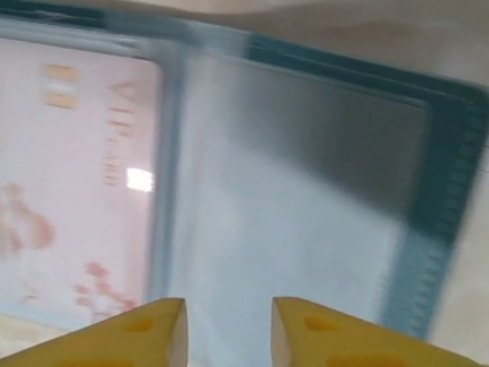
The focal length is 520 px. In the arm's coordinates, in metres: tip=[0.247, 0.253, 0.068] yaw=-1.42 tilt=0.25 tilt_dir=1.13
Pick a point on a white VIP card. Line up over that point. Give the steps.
White VIP card: at (63, 119)
Going straight down, the gripper lands at: (272, 186)
Error right in the image ≈ -0.056 m
Error up in the image ≈ 0.021 m
Image right, in the arm's axes = (cos(yaw), sin(yaw)) = (cos(-1.42), sin(-1.42)) = (0.150, -0.989)
Image up, in the arm's axes = (-sin(yaw), cos(yaw)) = (0.989, 0.150)
Move = error right × image right + error up × image up = -0.056 × (0.150, -0.989) + 0.021 × (0.989, 0.150) = (0.012, 0.059) m
Target = tip + move = (0.247, 0.253) + (0.012, 0.059) = (0.259, 0.312) m
Distance to move = √(0.012² + 0.059²) = 0.060 m
Already lined up (within 0.02 m)? 0.060 ≥ 0.02, so no
